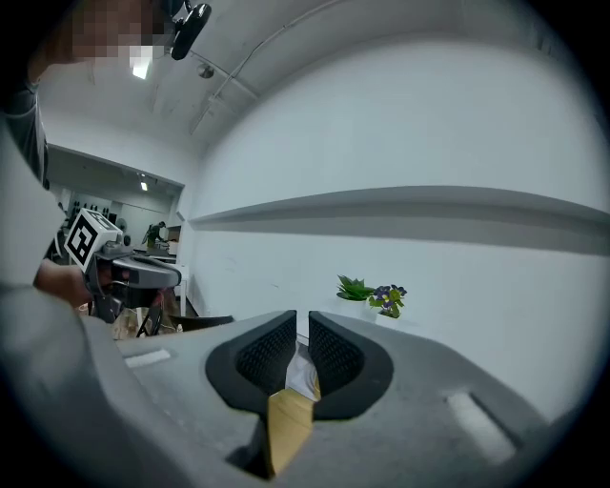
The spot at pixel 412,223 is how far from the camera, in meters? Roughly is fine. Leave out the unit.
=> 0.52
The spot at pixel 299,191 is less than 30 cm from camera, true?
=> No.
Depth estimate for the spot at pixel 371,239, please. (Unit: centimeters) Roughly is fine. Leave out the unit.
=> 61
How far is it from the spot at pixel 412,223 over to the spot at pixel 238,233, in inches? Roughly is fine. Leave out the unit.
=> 51
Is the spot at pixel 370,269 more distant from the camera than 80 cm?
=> No.
